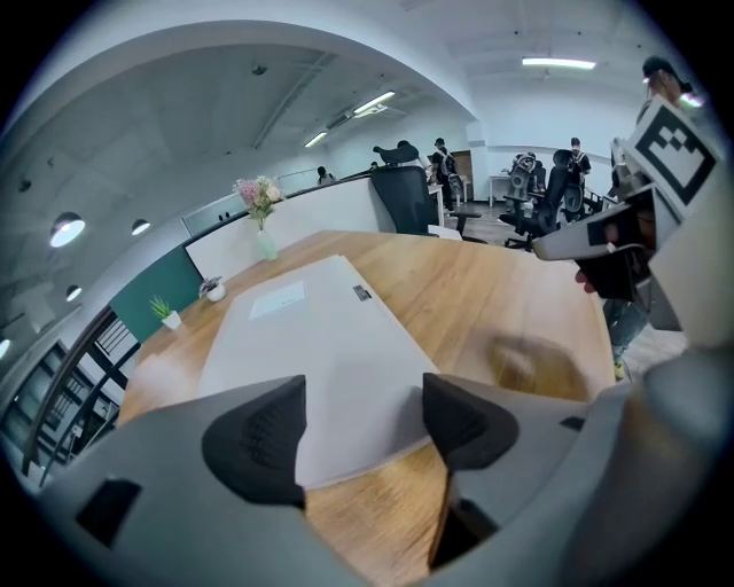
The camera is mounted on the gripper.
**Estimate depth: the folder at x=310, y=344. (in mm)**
162 mm.

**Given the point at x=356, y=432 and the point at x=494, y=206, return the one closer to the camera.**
The point at x=356, y=432.

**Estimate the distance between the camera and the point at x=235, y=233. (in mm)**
582 mm.

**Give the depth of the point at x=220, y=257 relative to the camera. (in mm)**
564 mm.

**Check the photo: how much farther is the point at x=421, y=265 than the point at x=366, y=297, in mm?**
154 mm.

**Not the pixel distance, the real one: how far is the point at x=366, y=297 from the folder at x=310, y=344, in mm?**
84 mm.

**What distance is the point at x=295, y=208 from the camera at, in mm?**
733 mm.

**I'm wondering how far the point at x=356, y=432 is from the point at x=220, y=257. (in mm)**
776 mm.

